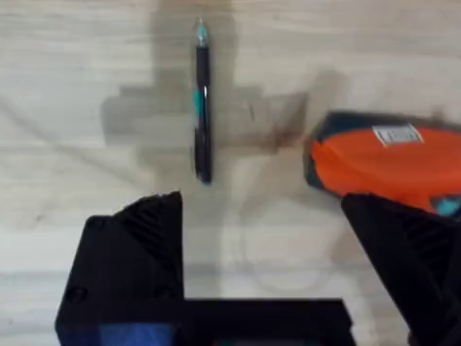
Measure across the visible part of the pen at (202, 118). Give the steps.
Actual span: about 14.9 cm
Opposite edges: (201, 18), (203, 183)
Apparent span = sqrt((203 - 201)^2 + (183 - 18)^2) = 165 px
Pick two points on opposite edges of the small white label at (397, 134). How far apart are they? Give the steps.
Actual span: about 3.8 cm
Opposite edges: (377, 136), (419, 133)
Apparent span = sqrt((419 - 377)^2 + (136 - 133)^2) = 42 px
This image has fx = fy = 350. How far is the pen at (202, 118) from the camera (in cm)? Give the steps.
Depth = focal length * actual span / apparent span = 350 * 14.9 / 165 = 31.6 cm
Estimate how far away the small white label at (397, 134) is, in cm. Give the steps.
Depth = focal length * actual span / apparent span = 350 * 3.8 / 42 = 31.7 cm
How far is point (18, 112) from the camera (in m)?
0.306
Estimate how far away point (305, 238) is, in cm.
40.2
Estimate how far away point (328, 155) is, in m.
0.315
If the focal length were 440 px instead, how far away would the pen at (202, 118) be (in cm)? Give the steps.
Depth = focal length * actual span / apparent span = 440 * 14.9 / 165 = 39.7 cm
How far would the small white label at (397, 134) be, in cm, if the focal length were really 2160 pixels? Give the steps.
Depth = focal length * actual span / apparent span = 2160 * 3.8 / 42 = 195.4 cm
